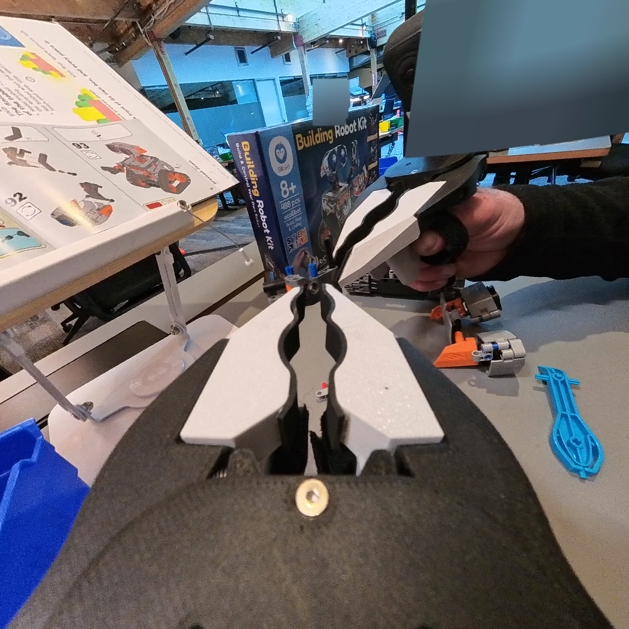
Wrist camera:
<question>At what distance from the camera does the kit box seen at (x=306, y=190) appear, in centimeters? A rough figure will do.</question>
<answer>40</answer>
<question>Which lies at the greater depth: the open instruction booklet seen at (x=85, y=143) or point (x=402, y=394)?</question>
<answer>open instruction booklet seen at (x=85, y=143)</answer>
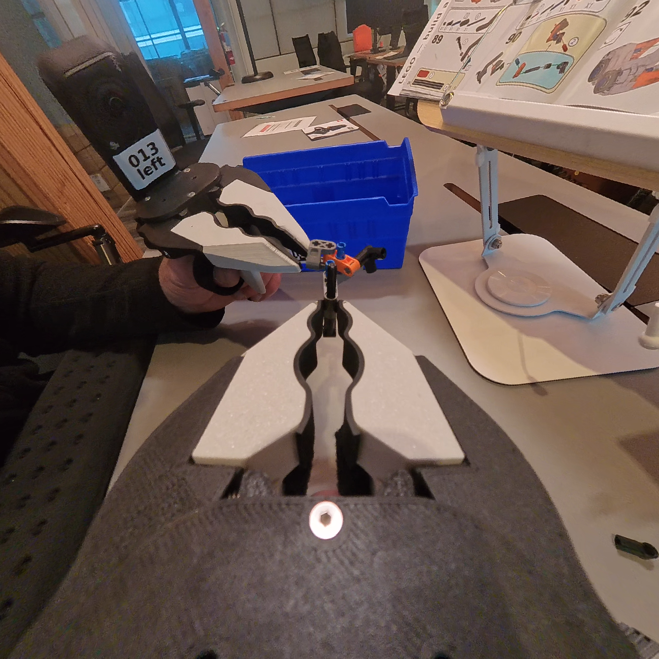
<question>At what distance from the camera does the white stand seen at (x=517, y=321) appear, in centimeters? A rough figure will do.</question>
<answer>29</answer>
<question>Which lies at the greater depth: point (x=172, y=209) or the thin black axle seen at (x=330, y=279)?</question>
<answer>point (x=172, y=209)</answer>
